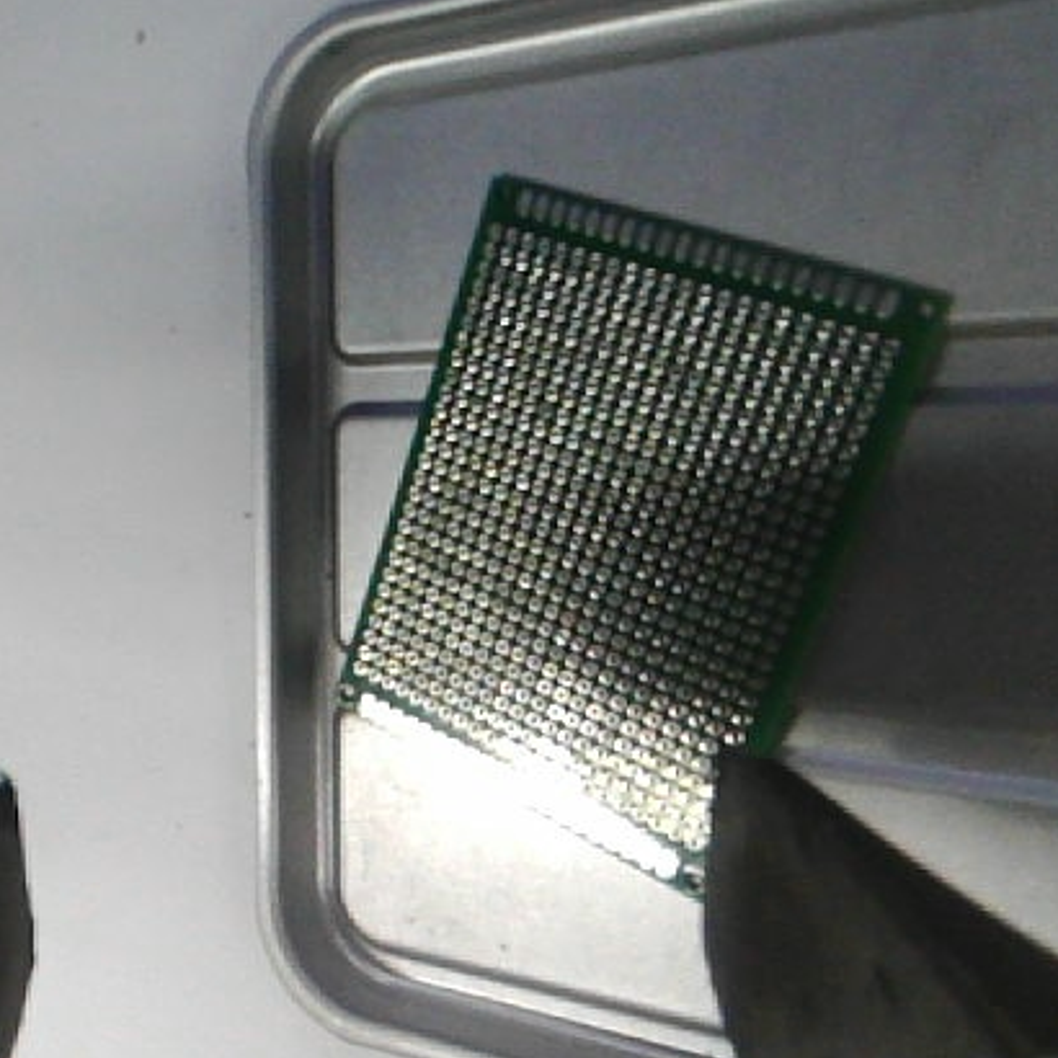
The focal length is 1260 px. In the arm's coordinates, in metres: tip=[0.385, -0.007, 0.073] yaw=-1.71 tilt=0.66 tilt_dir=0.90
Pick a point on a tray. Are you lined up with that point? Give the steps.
Tray: at (943, 112)
Going straight down, the gripper lands at: (623, 738)
Gap right in the image ~ 0.040 m
Gap up in the image ~ 0.075 m
Image right, in the arm's axes = (cos(yaw), sin(yaw)) = (cos(-1.71), sin(-1.71)) = (-0.139, -0.990)
Image up, in the arm's axes = (-sin(yaw), cos(yaw)) = (0.990, -0.139)
Move = gap right * image right + gap up * image up = 0.040 * (-0.139, -0.990) + 0.075 * (0.990, -0.139) = (0.069, -0.050) m
Target = tip + move = (0.385, -0.007) + (0.069, -0.050) = (0.454, -0.057) m
Distance to move = sqrt(0.069**2 + (-0.050)**2) = 0.085 m
Lined up (within 0.02 m)? 0.085 >= 0.02, so no
